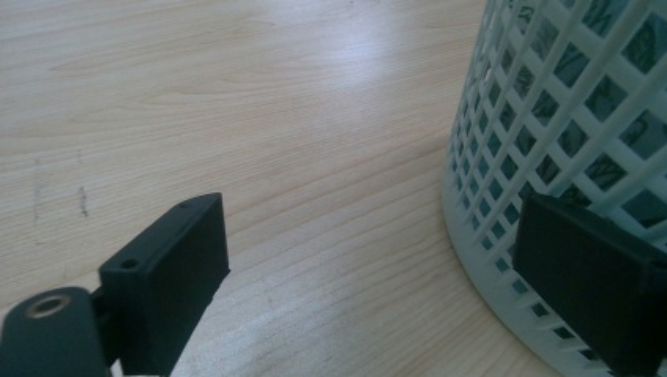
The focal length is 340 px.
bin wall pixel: [552, 119]
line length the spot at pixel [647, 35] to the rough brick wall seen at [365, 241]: Not found
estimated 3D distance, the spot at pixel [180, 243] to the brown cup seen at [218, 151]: Can't see any brown cup
